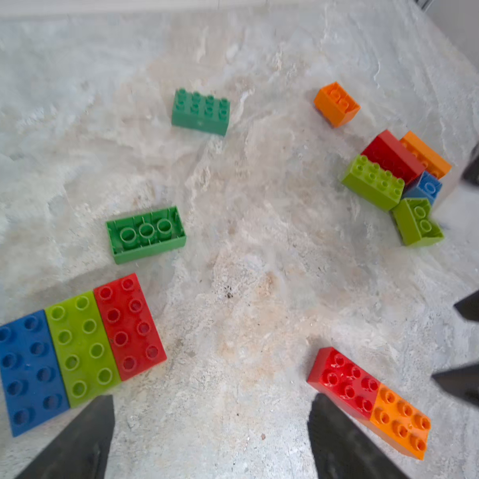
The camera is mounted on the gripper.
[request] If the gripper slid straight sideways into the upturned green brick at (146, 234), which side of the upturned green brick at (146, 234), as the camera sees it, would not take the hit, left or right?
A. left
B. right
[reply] A.
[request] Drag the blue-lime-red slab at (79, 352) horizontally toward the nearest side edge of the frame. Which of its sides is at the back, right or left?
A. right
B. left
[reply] A.
